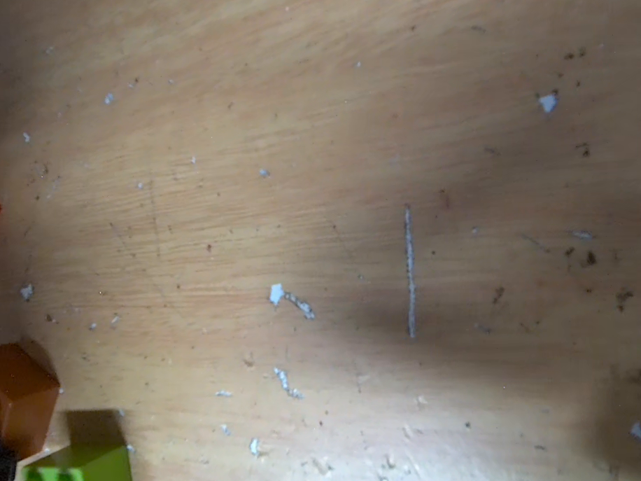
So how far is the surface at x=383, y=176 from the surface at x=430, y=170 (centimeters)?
1.3
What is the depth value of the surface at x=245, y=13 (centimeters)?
14.6
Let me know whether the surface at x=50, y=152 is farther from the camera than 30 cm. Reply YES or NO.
NO
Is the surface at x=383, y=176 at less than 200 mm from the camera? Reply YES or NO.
YES
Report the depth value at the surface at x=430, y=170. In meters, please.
0.122
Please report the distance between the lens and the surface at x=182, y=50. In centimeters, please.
15.6
